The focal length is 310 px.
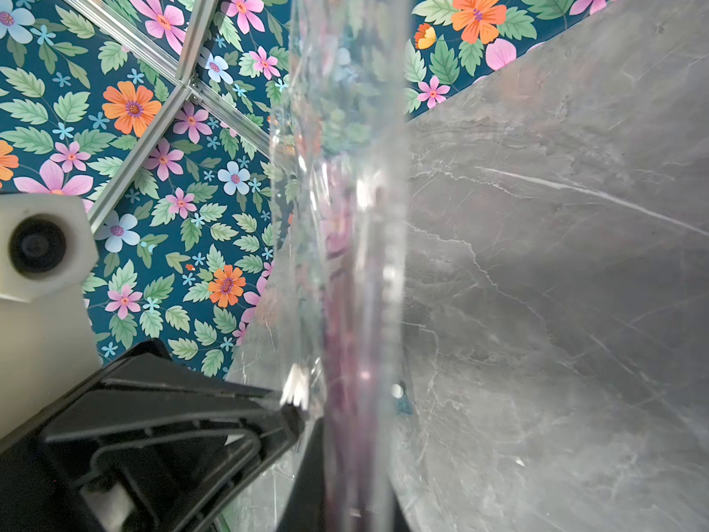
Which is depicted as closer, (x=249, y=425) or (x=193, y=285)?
(x=249, y=425)

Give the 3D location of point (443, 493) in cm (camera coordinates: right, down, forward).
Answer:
(7.2, 17.5, 26.5)

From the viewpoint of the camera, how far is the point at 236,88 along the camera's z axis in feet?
2.37

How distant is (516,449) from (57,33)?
1009 mm

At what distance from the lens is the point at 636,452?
0.655ft

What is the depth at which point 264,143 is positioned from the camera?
33.84 inches

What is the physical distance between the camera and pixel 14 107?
0.55m

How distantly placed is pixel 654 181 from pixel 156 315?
855 mm

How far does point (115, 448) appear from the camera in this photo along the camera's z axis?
0.338ft

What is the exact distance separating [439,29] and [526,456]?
1.687ft

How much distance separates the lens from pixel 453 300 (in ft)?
1.11

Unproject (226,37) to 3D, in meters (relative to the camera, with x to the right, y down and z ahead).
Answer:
(-0.266, -0.439, 0.603)

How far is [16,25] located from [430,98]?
2.704 ft

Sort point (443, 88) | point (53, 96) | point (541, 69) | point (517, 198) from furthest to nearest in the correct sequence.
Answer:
point (53, 96) > point (443, 88) > point (541, 69) > point (517, 198)

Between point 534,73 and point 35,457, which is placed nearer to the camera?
point 35,457

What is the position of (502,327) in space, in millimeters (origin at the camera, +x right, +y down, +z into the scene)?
(132, 51, 290)

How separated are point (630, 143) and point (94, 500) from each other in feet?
1.34

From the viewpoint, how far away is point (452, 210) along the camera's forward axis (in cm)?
39.7

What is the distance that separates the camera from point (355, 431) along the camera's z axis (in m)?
0.08

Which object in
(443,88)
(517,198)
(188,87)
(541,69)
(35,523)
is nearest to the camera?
(35,523)

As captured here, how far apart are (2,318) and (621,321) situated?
337 mm

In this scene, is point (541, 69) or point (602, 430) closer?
point (602, 430)

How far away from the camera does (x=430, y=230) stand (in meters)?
0.41
